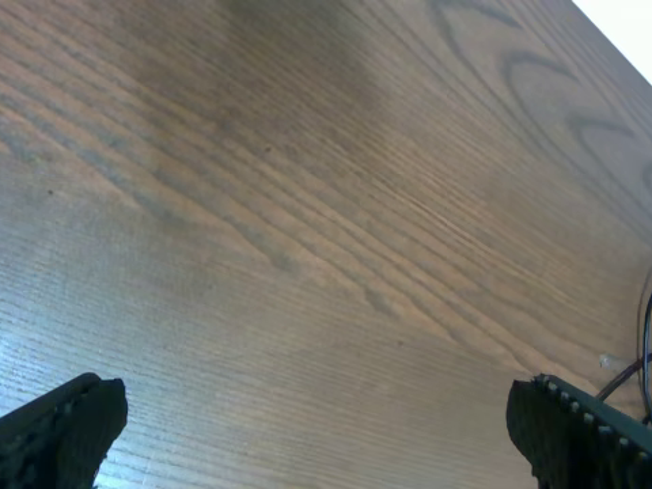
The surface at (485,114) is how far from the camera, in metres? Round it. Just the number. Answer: 0.38
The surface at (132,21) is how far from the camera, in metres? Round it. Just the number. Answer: 0.25
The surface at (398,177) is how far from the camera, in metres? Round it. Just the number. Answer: 0.34
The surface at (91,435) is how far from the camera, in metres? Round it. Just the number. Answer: 0.09
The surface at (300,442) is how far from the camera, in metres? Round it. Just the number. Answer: 0.32
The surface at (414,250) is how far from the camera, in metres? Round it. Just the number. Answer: 0.36
